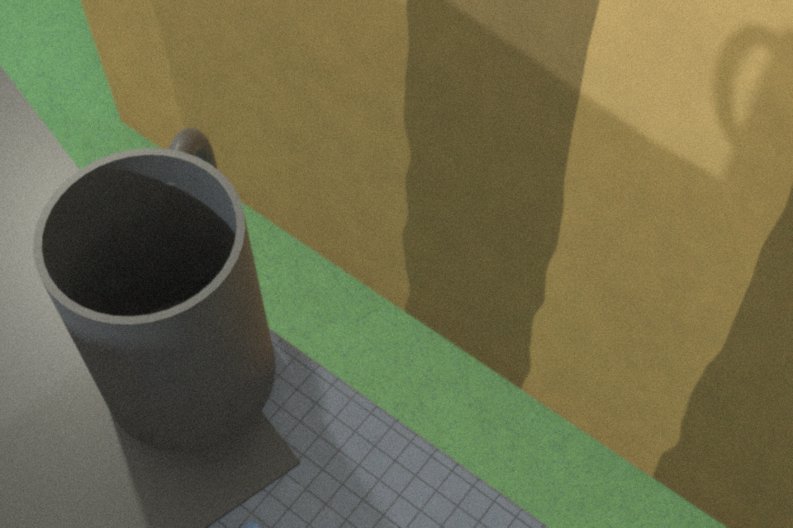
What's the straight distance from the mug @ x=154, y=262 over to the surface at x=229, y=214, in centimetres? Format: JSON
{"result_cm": 6.7}
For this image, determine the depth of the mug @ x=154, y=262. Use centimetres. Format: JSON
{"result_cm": 48.2}
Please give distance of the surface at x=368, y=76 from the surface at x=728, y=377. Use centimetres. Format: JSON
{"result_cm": 39.7}
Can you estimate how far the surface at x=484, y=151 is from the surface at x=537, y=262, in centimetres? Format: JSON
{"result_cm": 12.9}
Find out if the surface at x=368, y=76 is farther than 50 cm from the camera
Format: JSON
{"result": true}
